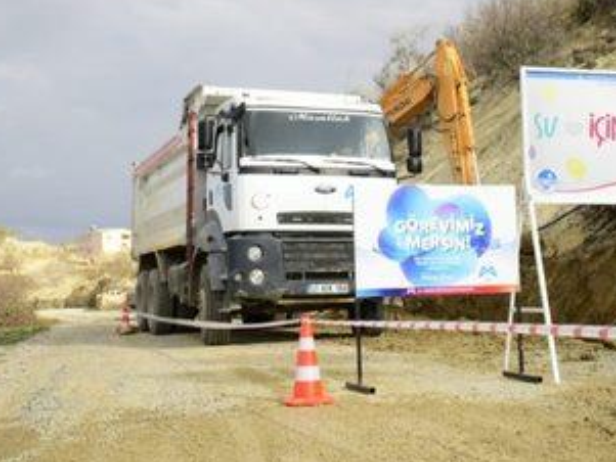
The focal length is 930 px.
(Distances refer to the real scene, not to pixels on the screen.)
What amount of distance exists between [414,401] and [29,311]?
2378cm

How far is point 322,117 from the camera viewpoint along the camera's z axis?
14286 millimetres

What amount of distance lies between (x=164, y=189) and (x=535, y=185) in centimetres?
1051

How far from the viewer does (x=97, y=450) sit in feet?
21.2

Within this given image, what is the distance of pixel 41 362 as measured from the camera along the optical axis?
14.1 m

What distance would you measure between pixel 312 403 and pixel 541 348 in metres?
5.23

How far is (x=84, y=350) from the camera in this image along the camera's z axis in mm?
16148

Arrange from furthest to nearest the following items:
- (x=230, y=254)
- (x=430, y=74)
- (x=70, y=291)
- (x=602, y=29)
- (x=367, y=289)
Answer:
(x=70, y=291) → (x=602, y=29) → (x=430, y=74) → (x=230, y=254) → (x=367, y=289)

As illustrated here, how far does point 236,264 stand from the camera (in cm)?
1359

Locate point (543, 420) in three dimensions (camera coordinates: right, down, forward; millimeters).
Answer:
(1710, 1369, 6753)

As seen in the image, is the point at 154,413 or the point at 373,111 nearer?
the point at 154,413

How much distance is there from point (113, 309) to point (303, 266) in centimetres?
2771

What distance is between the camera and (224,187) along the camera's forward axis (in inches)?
561

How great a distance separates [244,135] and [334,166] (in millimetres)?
1429

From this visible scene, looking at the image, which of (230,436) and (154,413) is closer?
(230,436)

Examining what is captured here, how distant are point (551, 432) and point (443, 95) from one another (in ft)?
34.8

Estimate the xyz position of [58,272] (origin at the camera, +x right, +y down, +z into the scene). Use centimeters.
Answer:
(-1665, 272, 6364)

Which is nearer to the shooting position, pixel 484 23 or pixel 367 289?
pixel 367 289

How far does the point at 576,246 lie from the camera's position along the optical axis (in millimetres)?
14994

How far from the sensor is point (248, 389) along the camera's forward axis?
30.7ft

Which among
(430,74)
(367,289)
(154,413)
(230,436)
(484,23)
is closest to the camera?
(230,436)

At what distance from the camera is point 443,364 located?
11045 millimetres

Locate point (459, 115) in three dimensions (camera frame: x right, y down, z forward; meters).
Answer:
(2.59, -1.97, 15.60)
